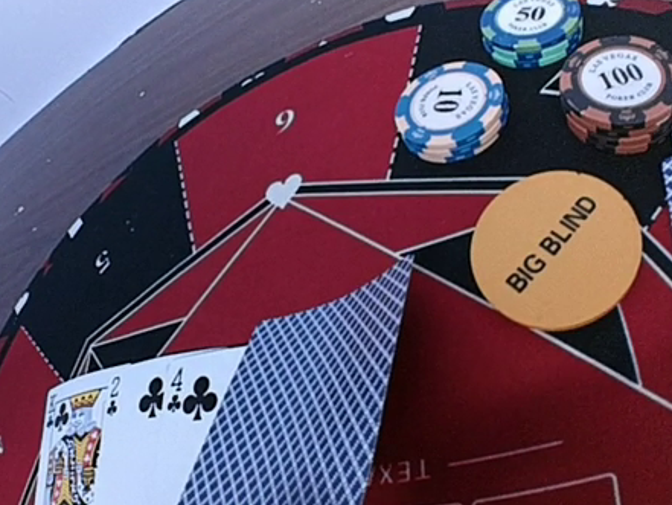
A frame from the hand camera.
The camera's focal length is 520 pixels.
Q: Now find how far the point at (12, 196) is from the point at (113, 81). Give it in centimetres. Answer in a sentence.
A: In the real scene, the point at (113, 81) and the point at (12, 196) are separated by 13.3cm, point to point.
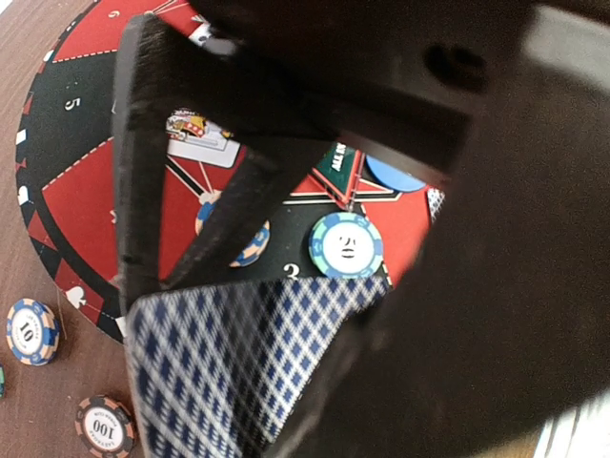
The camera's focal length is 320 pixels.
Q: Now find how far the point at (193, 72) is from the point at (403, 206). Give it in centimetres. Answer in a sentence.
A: In the real scene, the point at (403, 206) and the point at (193, 72) are separated by 16.1cm, point to point.
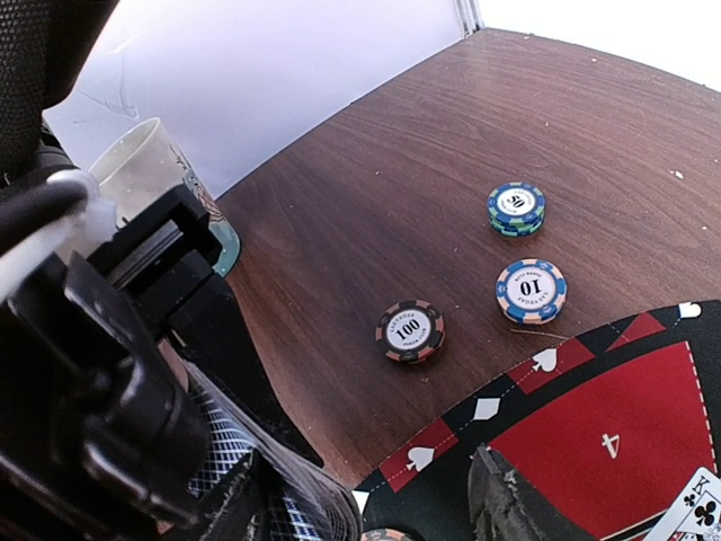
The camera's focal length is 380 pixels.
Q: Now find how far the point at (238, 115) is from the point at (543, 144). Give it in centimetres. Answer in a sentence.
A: In the real scene, the point at (543, 144) and the point at (238, 115) are separated by 35.7cm, point to point.
